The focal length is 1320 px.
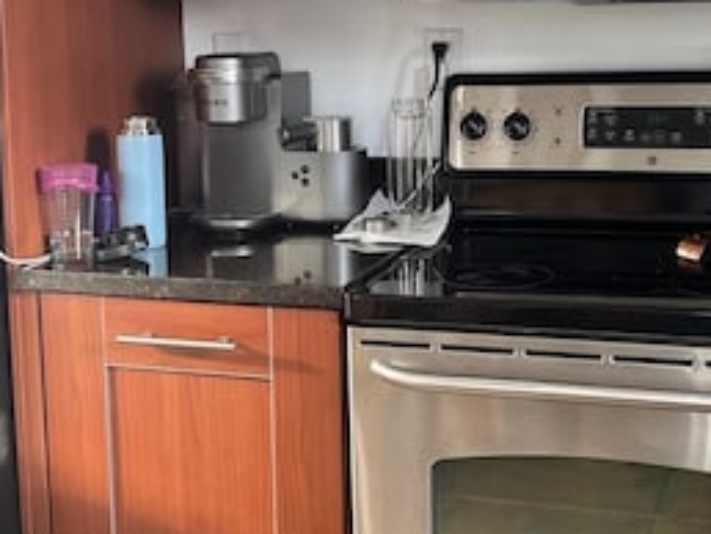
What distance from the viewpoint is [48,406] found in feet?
7.00

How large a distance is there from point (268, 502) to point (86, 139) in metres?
0.72

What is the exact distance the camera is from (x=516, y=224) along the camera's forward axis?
232 centimetres

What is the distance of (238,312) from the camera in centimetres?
198

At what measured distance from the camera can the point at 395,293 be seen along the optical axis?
1888 mm

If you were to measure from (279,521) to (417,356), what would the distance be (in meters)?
0.36

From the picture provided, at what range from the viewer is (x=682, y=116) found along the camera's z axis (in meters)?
2.20

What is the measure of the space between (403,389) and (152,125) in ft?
2.44

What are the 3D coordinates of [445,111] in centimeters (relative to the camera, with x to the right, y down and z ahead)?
(16, -28, 236)

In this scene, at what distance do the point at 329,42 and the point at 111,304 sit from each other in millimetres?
744

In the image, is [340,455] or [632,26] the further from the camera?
[632,26]

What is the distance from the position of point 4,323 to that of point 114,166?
0.37 meters

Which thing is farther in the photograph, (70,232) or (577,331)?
(70,232)

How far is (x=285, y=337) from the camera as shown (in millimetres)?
1960

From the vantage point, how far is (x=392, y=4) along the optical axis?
2.46 metres

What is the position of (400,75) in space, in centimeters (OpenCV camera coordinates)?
(9, -36, 248)

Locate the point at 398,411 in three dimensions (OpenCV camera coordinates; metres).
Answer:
(0.06, 0.21, 1.90)

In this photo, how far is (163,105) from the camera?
2.53m

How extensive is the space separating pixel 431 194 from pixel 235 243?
38cm

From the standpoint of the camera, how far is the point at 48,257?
84.9 inches
